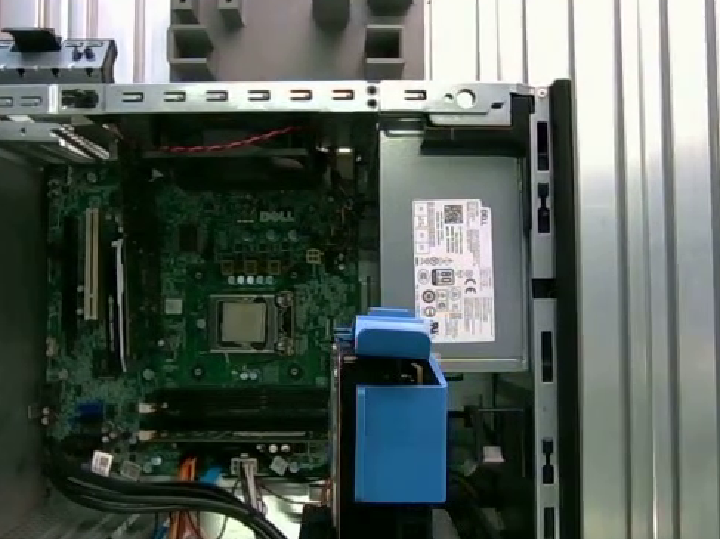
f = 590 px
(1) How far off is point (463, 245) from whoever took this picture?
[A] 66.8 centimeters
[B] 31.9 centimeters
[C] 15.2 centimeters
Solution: [B] 31.9 centimeters
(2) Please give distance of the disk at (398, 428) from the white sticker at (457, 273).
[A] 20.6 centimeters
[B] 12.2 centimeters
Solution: [A] 20.6 centimeters
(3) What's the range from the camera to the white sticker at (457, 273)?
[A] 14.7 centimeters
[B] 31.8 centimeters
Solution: [B] 31.8 centimeters
